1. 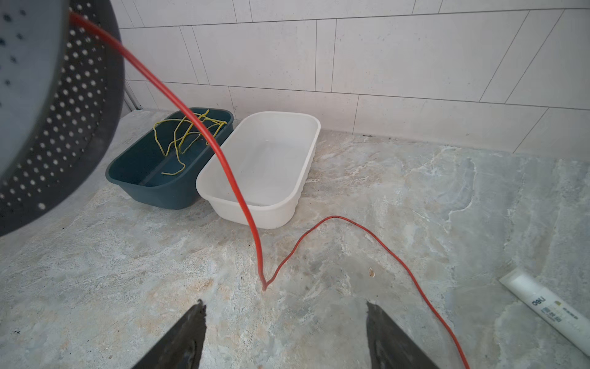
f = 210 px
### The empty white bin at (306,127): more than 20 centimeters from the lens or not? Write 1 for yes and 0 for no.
1

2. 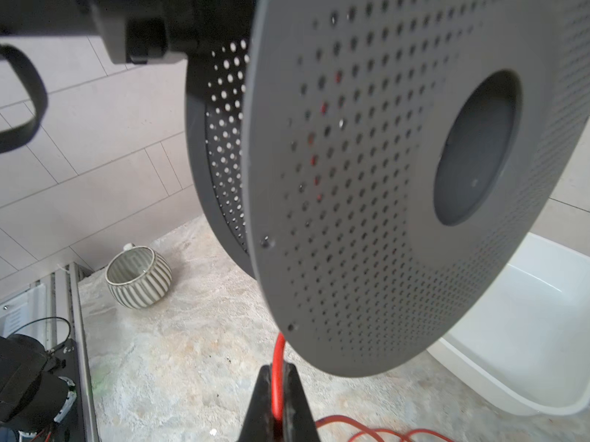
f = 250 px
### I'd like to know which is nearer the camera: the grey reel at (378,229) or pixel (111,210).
the grey reel at (378,229)

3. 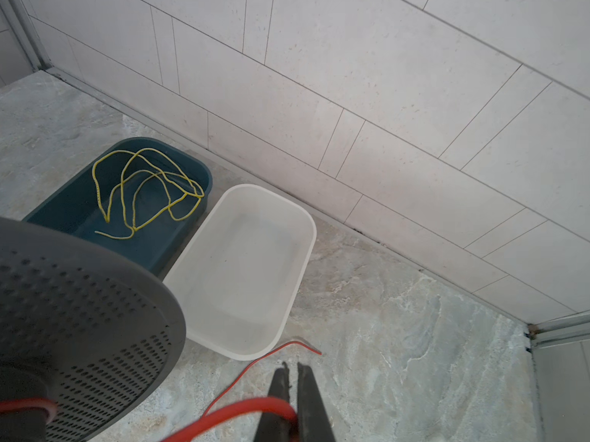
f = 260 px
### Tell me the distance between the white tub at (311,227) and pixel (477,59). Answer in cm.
roughly 28.7 centimeters

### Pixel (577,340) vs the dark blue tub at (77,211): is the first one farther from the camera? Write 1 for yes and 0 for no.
1

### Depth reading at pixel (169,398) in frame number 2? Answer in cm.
roughly 32.9 centimeters

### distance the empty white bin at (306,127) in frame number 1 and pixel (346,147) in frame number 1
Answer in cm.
roughly 9.5 centimeters

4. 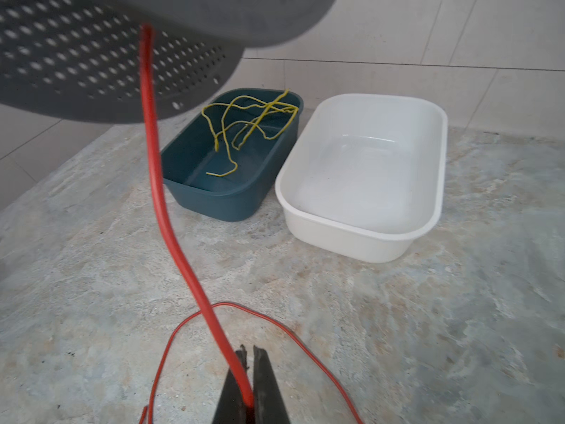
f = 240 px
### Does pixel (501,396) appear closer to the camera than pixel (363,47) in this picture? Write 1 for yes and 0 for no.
1

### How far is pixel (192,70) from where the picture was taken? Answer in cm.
roughly 11.2 centimeters

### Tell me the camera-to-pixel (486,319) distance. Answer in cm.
roughly 24.4 centimeters

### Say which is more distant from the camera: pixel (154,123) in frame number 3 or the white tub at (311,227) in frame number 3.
pixel (154,123) in frame number 3

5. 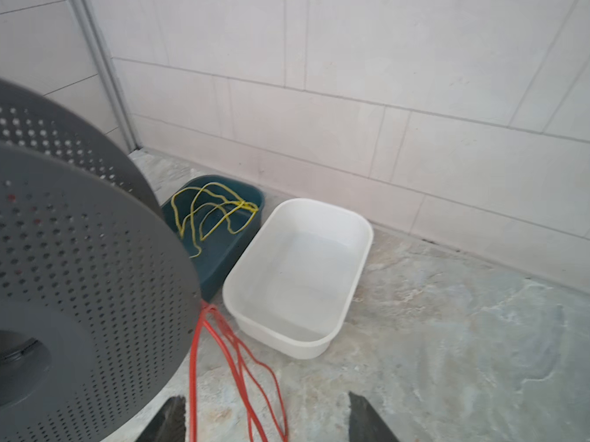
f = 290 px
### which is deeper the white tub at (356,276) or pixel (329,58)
pixel (329,58)

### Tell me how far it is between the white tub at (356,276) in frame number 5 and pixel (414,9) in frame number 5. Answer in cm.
roughly 32.2 centimeters

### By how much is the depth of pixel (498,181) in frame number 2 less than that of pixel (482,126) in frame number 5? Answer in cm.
32.5 centimeters

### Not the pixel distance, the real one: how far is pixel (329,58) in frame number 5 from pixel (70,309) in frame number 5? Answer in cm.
roughly 47.5 centimeters

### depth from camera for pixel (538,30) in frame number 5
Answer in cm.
roughly 37.2 centimeters

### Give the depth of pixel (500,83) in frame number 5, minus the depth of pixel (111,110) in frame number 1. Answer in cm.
29.1 centimeters

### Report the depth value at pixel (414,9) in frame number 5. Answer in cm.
roughly 40.6 centimeters

